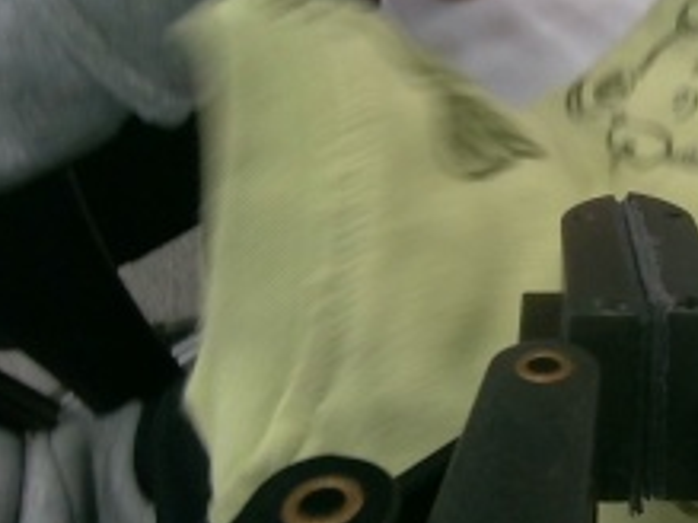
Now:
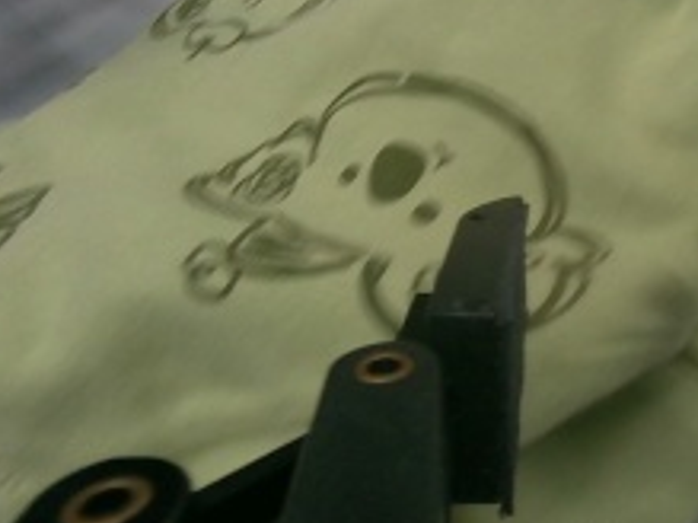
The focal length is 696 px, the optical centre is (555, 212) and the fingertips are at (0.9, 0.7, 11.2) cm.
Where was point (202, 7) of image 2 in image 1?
[623, 95]
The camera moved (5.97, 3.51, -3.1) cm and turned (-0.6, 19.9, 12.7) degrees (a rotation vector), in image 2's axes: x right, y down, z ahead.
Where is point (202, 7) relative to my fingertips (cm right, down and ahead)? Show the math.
Same point in image 1: (623, 95)
Lens distortion: small
With the camera's turn undone = (623, 95) rotated by (0.6, -19.9, -12.7) degrees = (349, 98)
Disparity in x = 349 − 202 = 147 px
Pixels from centre = 349 − 555 = -206 px
Depth = (focal length × move right − pixels from centre × move ahead) / disparity = (696 × 5.97 − (-206) × (-3.1)) / 147 = (4155.12 − 638.6) / 147 = 3516.52 / 147 = 23.9 cm
Right of the camera ≈ -12.3 cm
Down from the camera ≈ -7.1 cm
From the fingertips = (right, down, depth) − fingertips = (-12.3, -7.1, 23.9) − (0.9, 0.7, 11.2) = (-13.2, -7.8, 12.7) cm
Between the fingers? no
